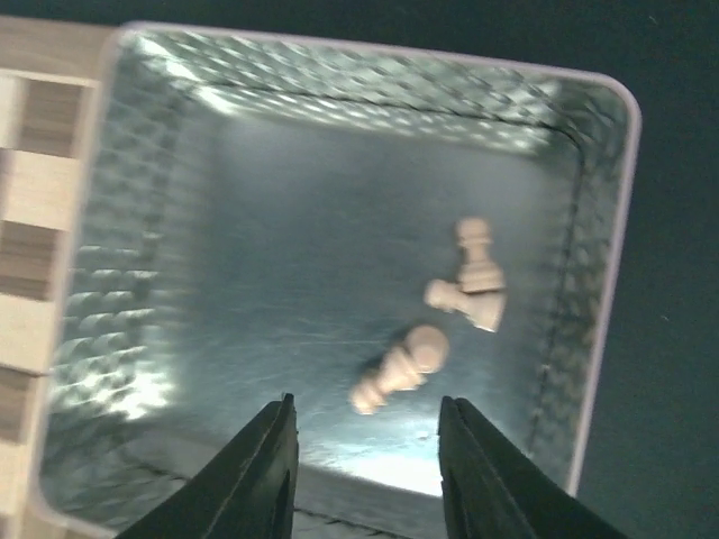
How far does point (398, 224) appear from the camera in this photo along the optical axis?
17.6 centimetres

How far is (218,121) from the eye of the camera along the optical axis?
0.616 ft

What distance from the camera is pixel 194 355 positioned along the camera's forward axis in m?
0.19

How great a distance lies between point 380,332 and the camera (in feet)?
0.58

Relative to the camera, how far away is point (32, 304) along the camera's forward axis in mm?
174

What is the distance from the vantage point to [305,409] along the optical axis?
179mm

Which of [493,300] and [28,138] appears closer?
[493,300]

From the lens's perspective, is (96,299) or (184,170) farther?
(184,170)

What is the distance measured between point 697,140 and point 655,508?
13.9 centimetres

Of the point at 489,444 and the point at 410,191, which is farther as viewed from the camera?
the point at 410,191

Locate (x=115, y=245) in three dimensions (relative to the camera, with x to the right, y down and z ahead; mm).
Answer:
(-92, -10, 167)

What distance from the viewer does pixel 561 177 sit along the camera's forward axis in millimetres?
168

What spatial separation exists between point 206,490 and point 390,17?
185 millimetres

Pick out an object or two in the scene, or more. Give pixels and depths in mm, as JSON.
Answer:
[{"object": "board", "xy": [28, 258], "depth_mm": 175}, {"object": "tray", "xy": [586, 281], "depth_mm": 141}]

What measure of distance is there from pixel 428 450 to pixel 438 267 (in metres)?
0.07

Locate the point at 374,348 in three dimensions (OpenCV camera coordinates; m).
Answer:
(0.008, 0.031, 0.176)

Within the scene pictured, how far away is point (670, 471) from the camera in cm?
16.2

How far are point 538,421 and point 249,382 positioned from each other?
11.4cm
